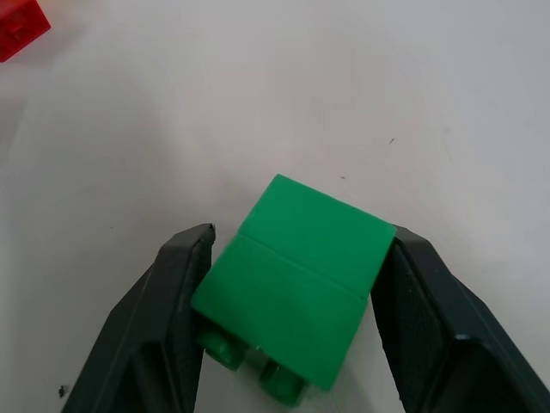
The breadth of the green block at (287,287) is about 3.3 cm.
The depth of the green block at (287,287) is 7.3 cm.
